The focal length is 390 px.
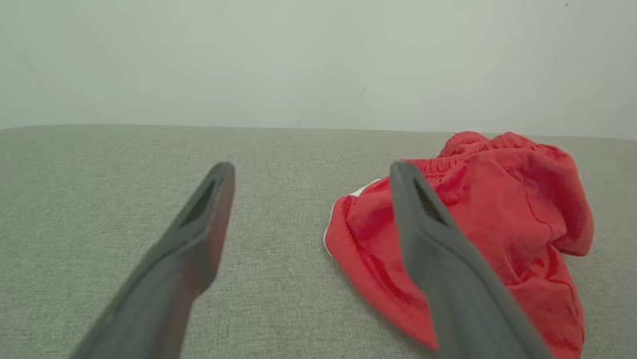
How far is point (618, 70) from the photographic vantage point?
2.595ft

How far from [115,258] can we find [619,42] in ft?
3.141

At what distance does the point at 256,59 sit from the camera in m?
0.665

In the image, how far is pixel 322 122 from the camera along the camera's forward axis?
0.739m

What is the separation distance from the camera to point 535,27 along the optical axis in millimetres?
720

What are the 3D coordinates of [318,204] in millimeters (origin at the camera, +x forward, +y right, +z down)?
(335, 0, 21)

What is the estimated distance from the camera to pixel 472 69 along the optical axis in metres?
0.739

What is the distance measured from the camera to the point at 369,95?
0.728 m

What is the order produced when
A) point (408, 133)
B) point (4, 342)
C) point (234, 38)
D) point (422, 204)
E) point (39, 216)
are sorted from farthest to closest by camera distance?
point (234, 38) > point (408, 133) > point (39, 216) > point (4, 342) > point (422, 204)

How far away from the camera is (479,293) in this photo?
72 mm

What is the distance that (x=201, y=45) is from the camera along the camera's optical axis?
0.641 meters

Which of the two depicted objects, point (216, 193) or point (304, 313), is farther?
point (304, 313)

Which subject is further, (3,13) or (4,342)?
(3,13)

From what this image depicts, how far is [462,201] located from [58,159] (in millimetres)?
373

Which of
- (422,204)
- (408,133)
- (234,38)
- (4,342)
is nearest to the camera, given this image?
(422,204)

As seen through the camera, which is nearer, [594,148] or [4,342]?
[4,342]

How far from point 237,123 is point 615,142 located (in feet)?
2.023

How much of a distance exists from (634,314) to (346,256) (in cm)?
21.1

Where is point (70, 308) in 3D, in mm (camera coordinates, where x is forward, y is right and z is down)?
(225, -148, 77)

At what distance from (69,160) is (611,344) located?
47.0 centimetres

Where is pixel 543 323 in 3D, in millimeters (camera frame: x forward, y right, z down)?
(220, 126, 81)

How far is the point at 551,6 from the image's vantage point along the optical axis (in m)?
0.708

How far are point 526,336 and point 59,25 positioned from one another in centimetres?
74.6
